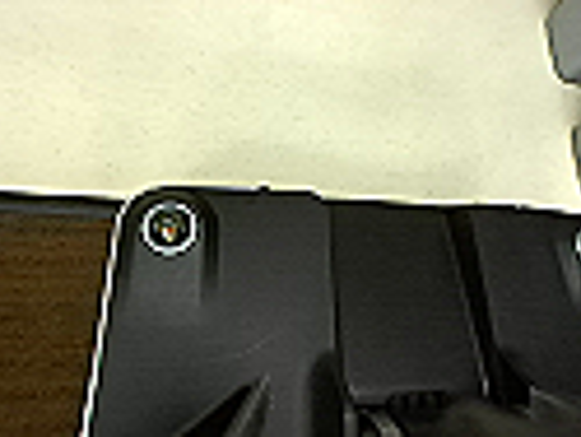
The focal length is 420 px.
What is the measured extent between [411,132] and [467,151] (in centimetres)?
13.5

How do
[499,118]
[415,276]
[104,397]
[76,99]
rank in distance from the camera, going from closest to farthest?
1. [104,397]
2. [415,276]
3. [76,99]
4. [499,118]

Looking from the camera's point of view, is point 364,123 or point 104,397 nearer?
point 104,397

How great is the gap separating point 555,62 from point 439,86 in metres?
0.35

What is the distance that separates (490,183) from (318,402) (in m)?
0.68

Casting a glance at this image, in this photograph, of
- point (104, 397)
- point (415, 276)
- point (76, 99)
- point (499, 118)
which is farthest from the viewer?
point (499, 118)

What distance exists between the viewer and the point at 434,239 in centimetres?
54.4

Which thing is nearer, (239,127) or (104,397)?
(104,397)

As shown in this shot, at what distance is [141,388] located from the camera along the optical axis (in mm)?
406

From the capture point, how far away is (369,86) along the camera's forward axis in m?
0.89

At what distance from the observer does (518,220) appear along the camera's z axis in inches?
20.93

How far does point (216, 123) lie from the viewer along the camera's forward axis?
0.80m

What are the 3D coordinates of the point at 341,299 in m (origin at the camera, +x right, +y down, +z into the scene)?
(0.060, 0.094, 0.485)

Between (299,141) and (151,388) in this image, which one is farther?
(299,141)

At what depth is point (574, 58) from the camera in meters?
0.94

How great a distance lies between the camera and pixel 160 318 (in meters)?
0.43

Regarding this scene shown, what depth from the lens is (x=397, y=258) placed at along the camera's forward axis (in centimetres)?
52.1

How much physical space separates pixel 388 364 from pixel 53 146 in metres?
0.63

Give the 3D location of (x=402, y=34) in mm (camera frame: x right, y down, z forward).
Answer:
(253, -417, 937)

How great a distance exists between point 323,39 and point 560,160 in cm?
61.2

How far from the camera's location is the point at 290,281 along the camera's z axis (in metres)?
0.45

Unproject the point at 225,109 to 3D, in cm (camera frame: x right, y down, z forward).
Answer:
(-12.1, -20.6, 80.9)

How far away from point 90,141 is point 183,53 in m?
0.24
